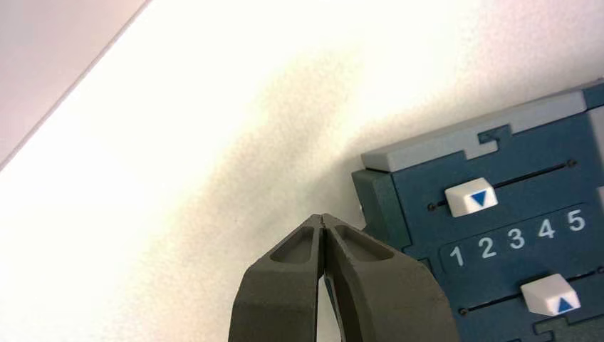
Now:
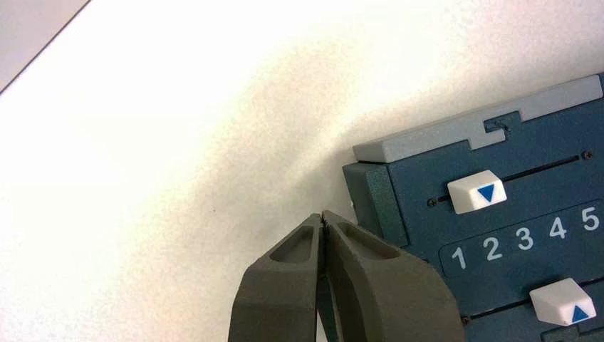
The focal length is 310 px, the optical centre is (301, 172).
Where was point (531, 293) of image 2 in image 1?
[522, 287]
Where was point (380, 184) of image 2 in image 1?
[385, 191]
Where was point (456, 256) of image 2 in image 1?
[454, 254]
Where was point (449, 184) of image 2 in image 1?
[447, 191]
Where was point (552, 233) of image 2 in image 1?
[541, 233]
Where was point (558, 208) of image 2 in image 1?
[547, 211]
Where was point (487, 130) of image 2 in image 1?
[481, 142]
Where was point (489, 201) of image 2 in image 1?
[482, 205]
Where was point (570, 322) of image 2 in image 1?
[556, 312]
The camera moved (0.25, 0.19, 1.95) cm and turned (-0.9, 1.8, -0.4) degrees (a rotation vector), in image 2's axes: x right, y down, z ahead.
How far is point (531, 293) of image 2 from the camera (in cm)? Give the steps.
Same point in image 1: (522, 287)
Lens distortion: small
Corrected for the turn = (522, 287) rotated by (0.9, -1.8, 0.4) degrees = (506, 281)
Parallax in x = 506 - 531 = -25 px
Pixels from centre = 506 - 301 = 205 px
Depth = (focal length * move right - pixels from centre * move ahead) / parallax = (310 * 0.25 - 205 * 1.95) / (-25) = (77.5 - 399.75) / (-25) = -322.25 / (-25) = 12.9 cm
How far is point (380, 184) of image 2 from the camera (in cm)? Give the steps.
Same point in image 1: (385, 191)
Lens distortion: small
Corrected for the turn = (385, 191) rotated by (0.9, -1.8, 0.4) degrees = (374, 187)
Parallax in x = 374 - 380 = -6 px, too small to triangulate
Depth ≈ 13.7 cm
